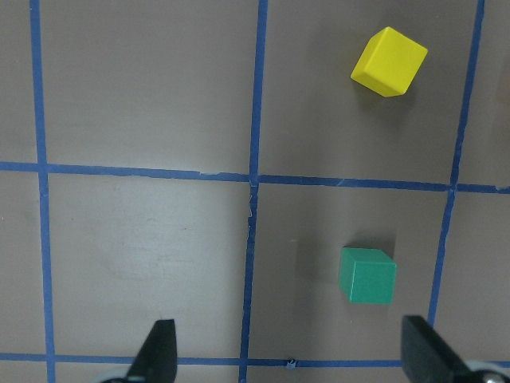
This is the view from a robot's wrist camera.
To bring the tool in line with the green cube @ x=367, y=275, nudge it right.
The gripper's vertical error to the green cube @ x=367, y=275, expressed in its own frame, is 6.2 cm down.
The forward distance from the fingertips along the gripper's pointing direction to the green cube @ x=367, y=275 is 24.5 cm.
